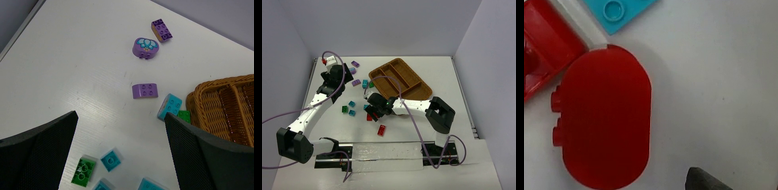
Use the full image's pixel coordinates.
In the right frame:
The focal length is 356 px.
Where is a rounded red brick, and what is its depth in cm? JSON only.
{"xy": [605, 115], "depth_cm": 15.4}
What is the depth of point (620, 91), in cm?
15.1
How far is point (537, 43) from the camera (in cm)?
15.5
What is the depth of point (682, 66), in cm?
17.4
